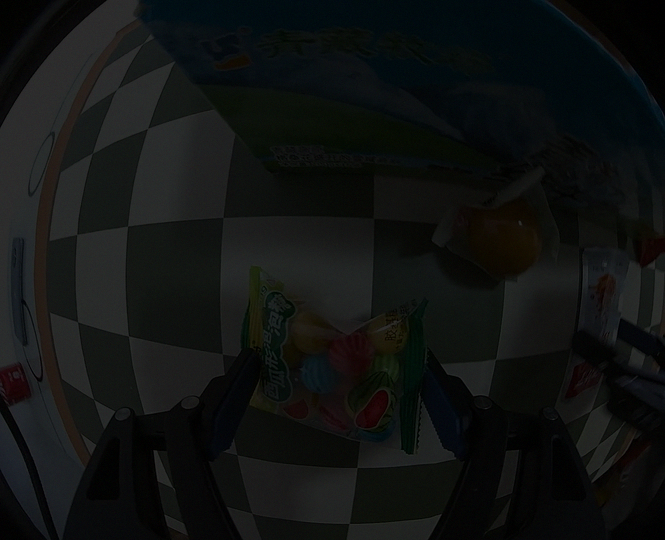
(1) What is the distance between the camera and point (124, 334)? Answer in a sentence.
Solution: Measured from the camera, point (124, 334) is 12.8 cm away.
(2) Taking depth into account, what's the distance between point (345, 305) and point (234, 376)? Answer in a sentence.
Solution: The segment joining point (345, 305) and point (234, 376) has a length of 6.4 cm.
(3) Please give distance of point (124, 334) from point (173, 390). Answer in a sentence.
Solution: The real-world distance between point (124, 334) and point (173, 390) is approximately 5.2 cm.
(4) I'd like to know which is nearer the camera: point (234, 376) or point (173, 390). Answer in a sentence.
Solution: The nearer to the camera, of point (234, 376) and point (173, 390), is point (234, 376).
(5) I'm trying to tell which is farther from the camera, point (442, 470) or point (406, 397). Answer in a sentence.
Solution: Of the two, point (442, 470) and point (406, 397), the farther is point (442, 470).
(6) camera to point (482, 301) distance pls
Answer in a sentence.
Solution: The depth of point (482, 301) is 12.7 cm.
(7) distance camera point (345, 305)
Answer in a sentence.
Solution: The camera sees point (345, 305) at a depth of 12.8 cm.
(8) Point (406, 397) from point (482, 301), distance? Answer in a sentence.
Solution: The 3D distance between point (406, 397) and point (482, 301) comes to 7.2 cm.
